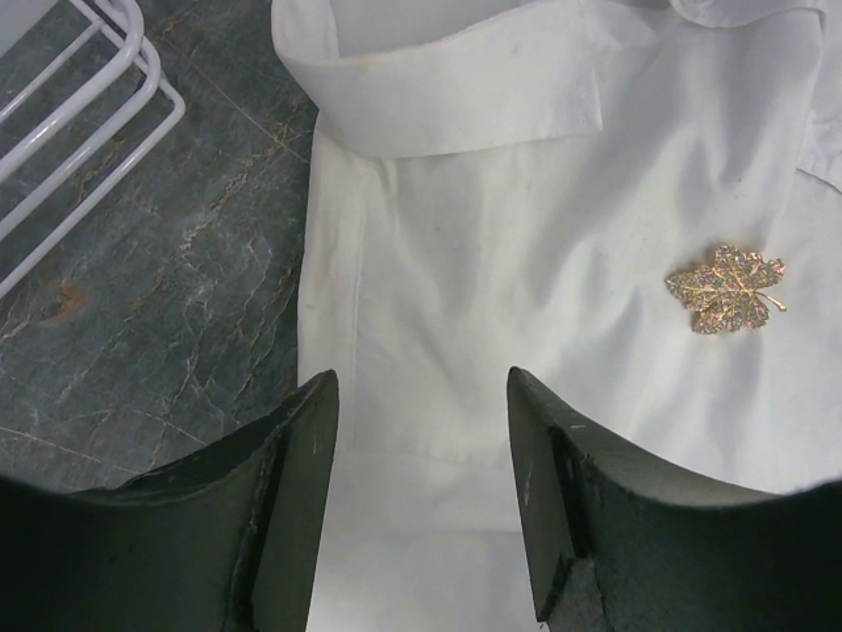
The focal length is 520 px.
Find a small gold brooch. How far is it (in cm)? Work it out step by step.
Pixel: (720, 295)
Edge pixels: (693, 314), (781, 263)
Size in pixels = sqrt((781 - 693)^2 + (314 - 263)^2) = 102 px
Real size ≈ 4.3 cm
Distance = focal length * real size / size in pixels = 520 * 4.3 / 102 = 21.9 cm
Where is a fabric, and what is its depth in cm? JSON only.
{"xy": [524, 161], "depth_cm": 21.6}
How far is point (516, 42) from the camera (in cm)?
18.0
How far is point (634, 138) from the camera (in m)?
0.220
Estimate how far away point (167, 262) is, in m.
0.208
